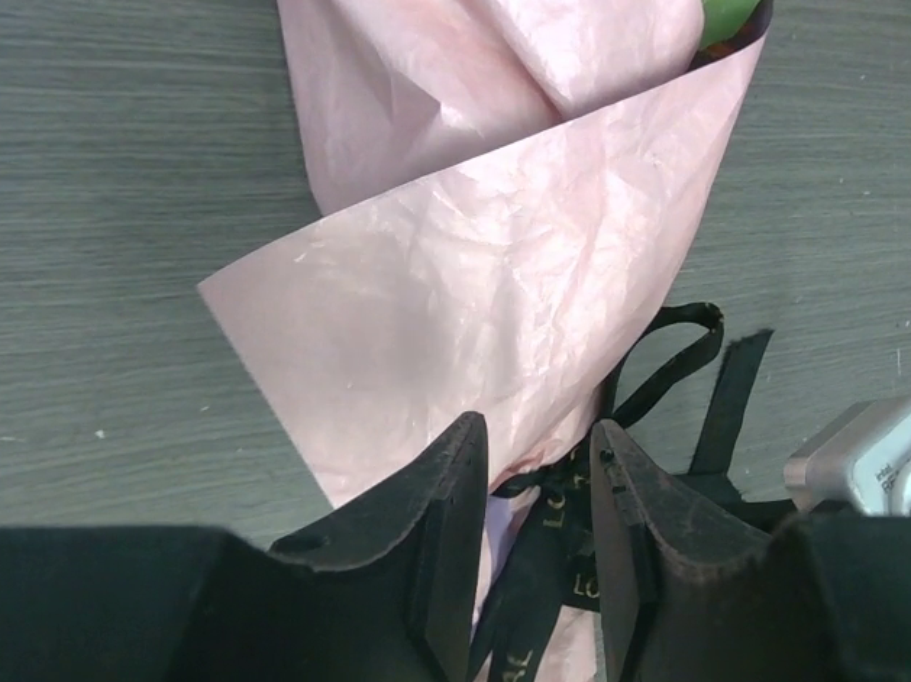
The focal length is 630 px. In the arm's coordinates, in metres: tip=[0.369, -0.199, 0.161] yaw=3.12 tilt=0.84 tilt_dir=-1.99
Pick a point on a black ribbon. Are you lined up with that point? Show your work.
Black ribbon: at (548, 578)
Going straight down, the gripper lands at: (476, 393)
Error right in the image: about 0.036 m
Error up in the image: about -0.079 m
Image right, in the arm's axes = (cos(yaw), sin(yaw)) = (cos(3.12), sin(3.12)) = (-1.000, 0.022)
Image up, in the arm's axes = (-sin(yaw), cos(yaw)) = (-0.022, -1.000)
Move = error right * image right + error up * image up = 0.036 * (-1.000, 0.022) + (-0.079) * (-0.022, -1.000) = (-0.034, 0.080) m
New position = tip + move = (0.369, -0.199) + (-0.034, 0.080) = (0.335, -0.119) m
Distance to move = sqrt((-0.034)^2 + 0.080^2) = 0.087 m
Lined up (within 0.02 m)? 0.087 >= 0.02, so no
